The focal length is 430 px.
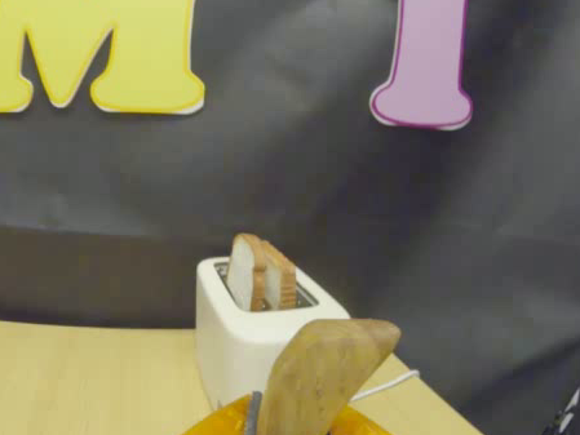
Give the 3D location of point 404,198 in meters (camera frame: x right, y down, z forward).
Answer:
(0.161, -0.033, 0.580)

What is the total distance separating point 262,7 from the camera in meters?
0.483

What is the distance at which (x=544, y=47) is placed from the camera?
532 millimetres

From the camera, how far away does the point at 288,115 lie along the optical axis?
20.30 inches

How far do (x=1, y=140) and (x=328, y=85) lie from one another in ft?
1.465

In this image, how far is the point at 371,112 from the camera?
0.524 m

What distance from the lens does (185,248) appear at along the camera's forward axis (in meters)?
0.548

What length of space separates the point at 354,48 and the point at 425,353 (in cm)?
53.0

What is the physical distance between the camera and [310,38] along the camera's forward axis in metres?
0.494

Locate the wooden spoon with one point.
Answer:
(311,386)

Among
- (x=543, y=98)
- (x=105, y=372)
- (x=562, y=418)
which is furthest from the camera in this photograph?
(x=562, y=418)

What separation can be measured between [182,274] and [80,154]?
9.07 inches

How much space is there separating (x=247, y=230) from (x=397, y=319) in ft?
0.969

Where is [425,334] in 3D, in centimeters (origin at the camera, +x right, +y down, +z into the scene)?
(22.2, 21.2, 64.0)

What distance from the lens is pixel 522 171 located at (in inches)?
22.74

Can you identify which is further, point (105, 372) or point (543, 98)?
point (543, 98)

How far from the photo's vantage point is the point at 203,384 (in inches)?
18.02

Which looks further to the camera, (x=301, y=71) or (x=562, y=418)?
(x=562, y=418)
